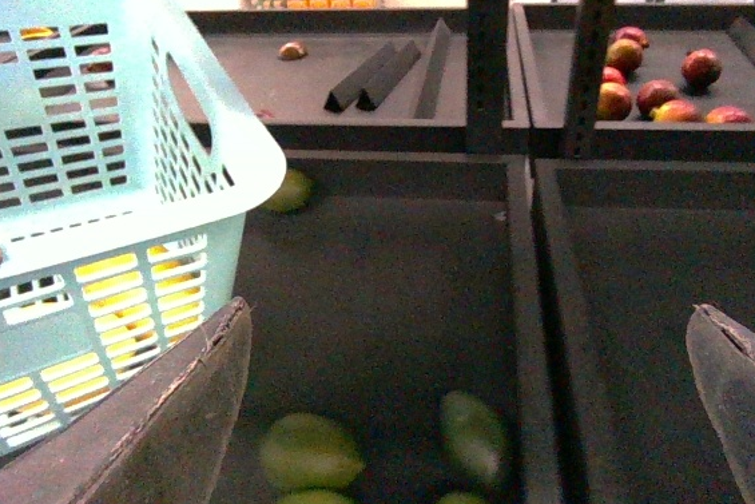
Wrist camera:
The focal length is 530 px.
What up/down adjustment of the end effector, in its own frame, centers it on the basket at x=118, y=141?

11.0 centimetres down

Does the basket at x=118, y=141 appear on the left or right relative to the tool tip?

left

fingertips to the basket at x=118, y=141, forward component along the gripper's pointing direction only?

33.7 centimetres

